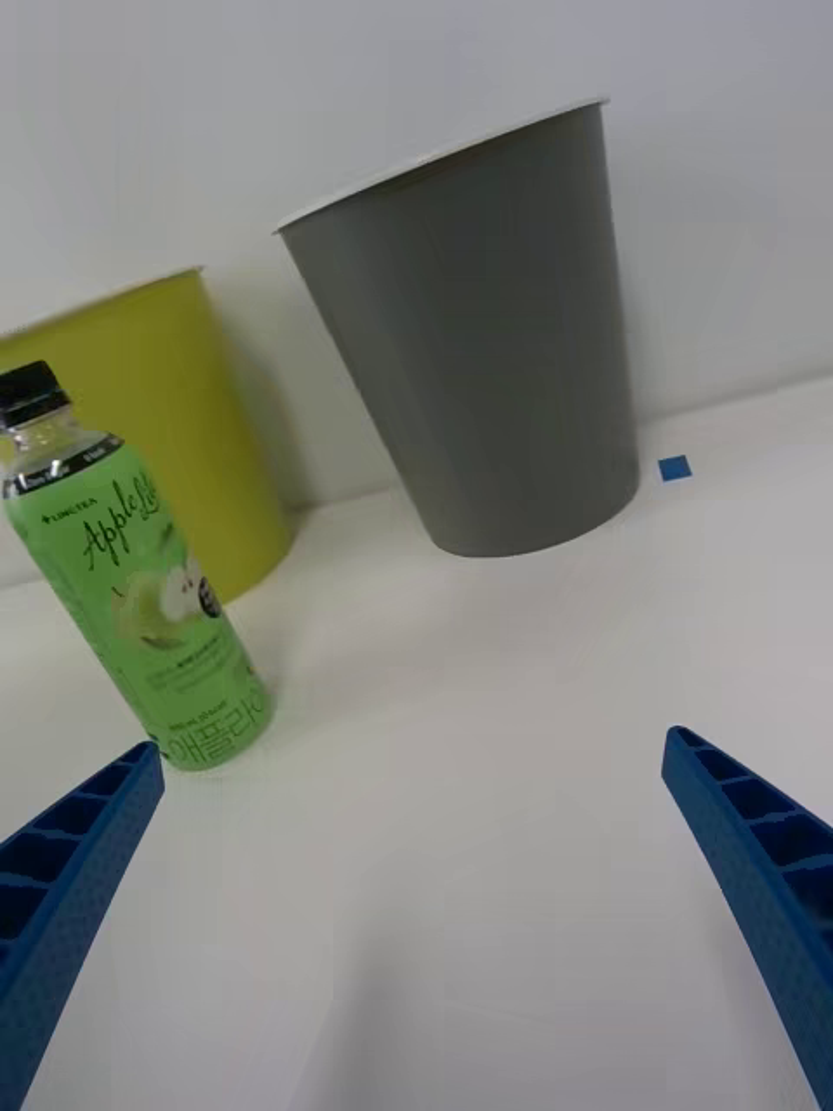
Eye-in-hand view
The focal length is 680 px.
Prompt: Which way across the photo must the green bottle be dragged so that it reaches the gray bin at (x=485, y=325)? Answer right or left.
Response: Right.

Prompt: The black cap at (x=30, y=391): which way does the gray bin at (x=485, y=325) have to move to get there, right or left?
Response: Left.

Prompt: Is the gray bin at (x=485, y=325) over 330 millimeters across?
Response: No.

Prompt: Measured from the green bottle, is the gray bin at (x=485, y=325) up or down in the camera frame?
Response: Up.

